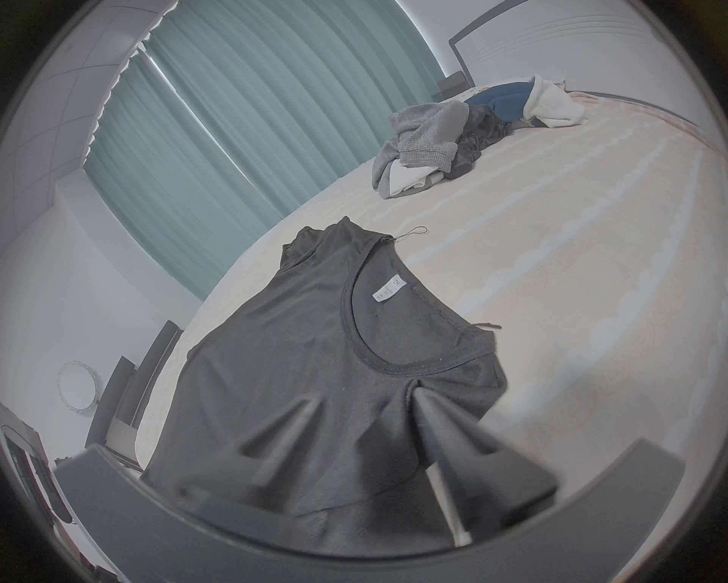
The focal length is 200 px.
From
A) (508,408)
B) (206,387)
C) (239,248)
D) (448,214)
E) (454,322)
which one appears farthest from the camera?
(239,248)

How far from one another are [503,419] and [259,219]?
6.338 feet

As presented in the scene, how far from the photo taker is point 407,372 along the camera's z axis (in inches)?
4.78

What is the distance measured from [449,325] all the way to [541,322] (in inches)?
2.36

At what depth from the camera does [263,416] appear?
0.16 metres

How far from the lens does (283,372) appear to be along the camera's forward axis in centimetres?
18.7

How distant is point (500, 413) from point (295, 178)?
171.9cm

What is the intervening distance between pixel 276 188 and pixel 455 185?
1587mm

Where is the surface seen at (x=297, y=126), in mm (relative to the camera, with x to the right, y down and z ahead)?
(-475, -1193, 1122)

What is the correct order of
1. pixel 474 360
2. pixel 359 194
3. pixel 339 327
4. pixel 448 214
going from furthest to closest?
1. pixel 359 194
2. pixel 448 214
3. pixel 339 327
4. pixel 474 360

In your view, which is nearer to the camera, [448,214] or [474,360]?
[474,360]

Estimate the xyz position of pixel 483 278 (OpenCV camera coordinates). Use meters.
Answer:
(0.093, -0.011, 0.138)

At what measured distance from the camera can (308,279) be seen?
0.965 feet

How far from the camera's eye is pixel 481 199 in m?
0.20

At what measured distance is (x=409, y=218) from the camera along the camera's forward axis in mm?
260

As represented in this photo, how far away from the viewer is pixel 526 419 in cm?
6.8

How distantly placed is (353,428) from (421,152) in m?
0.35

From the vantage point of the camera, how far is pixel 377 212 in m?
0.34

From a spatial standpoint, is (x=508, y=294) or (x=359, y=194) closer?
(x=508, y=294)

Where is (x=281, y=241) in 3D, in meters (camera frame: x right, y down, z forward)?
(-0.288, -0.177, 0.655)

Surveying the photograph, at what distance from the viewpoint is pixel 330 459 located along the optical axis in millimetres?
104

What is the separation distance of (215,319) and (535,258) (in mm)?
722

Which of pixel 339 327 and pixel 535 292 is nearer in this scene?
pixel 535 292
